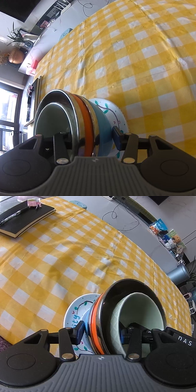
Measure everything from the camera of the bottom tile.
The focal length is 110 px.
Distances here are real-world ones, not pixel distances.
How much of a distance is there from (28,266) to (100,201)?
54.80 inches

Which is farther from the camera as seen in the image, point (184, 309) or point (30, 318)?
point (184, 309)

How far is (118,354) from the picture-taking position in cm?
6.1

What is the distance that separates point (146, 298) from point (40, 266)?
21.8 centimetres

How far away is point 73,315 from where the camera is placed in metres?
0.20

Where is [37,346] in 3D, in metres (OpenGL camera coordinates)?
(-0.042, -0.035, -0.063)

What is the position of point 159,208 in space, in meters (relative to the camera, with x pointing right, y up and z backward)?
(0.836, 1.186, -1.040)

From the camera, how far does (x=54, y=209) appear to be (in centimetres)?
29.4

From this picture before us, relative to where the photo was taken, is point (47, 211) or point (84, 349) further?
point (47, 211)

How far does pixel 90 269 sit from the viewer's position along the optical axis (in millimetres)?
288

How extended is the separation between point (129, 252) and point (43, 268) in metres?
0.35

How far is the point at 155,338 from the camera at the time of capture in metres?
0.08

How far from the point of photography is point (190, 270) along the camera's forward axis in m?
1.49

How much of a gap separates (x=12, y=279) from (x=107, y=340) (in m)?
0.21

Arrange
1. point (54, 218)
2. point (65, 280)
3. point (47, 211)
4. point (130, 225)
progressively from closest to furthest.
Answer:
point (65, 280) < point (47, 211) < point (54, 218) < point (130, 225)

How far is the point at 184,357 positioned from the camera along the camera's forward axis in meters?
0.04

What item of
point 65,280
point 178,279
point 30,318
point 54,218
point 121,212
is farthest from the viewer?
point 178,279

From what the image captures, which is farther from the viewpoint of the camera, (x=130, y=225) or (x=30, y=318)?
(x=130, y=225)

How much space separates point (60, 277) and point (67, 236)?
0.490 ft

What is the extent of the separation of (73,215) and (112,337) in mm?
447

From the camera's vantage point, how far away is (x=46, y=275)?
8.62 inches

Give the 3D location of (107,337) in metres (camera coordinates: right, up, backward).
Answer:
(0.010, -0.045, -0.112)

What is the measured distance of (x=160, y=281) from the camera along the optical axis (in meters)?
0.49
